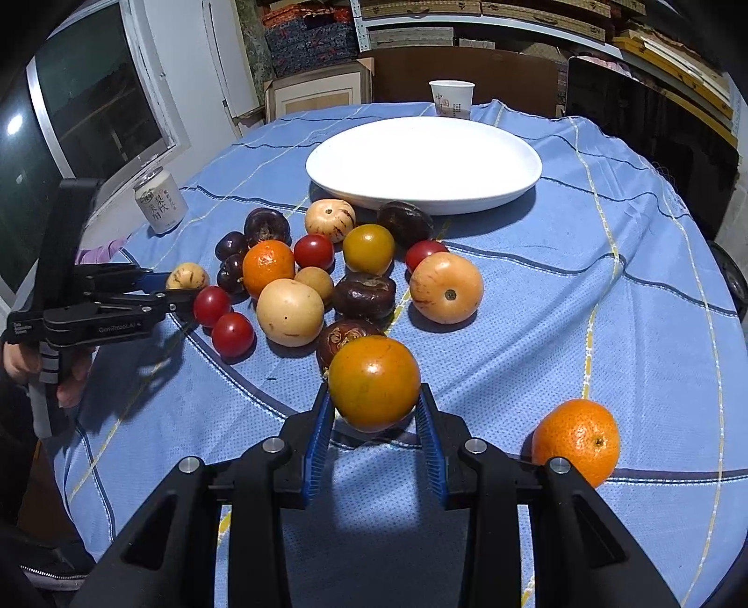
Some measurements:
**Question:** Tell me how wide the dark fruit seen at (409, 224) is. Reply in plain English.
**Answer:** The real-world width of the dark fruit seen at (409, 224) is close to 3.6 centimetres.

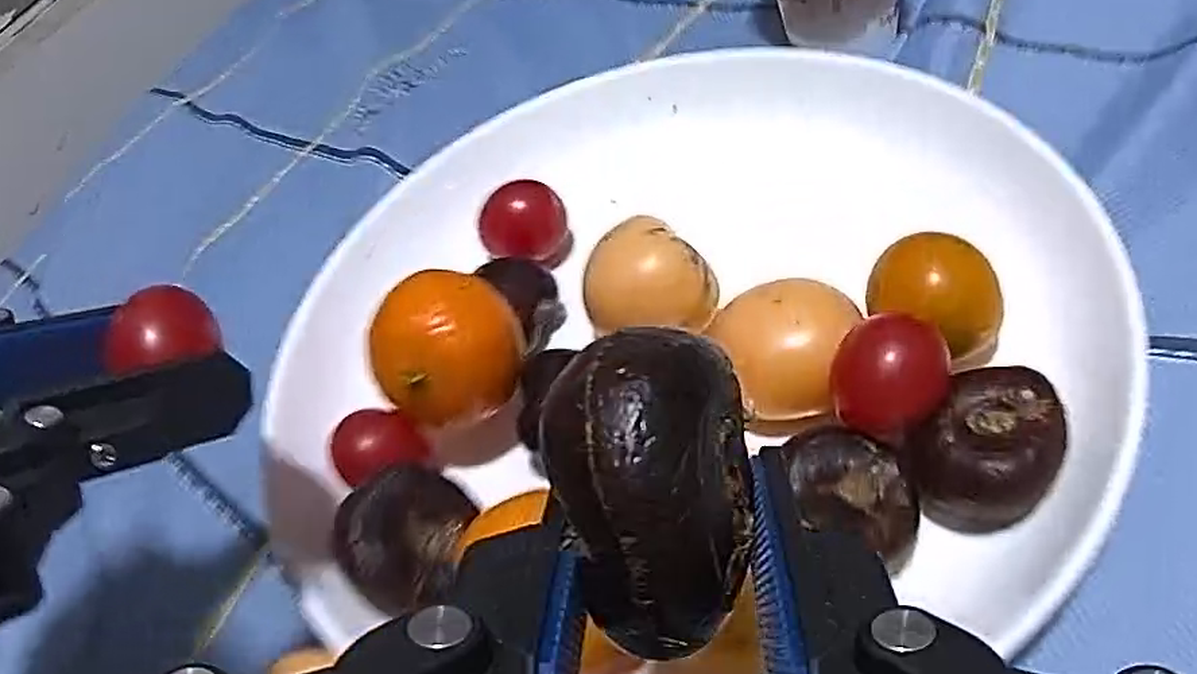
**Question:** Tell me how wide the red tomato seen at (888, 363) is. Reply in plain English.
**Answer:** The real-world width of the red tomato seen at (888, 363) is close to 2.8 centimetres.

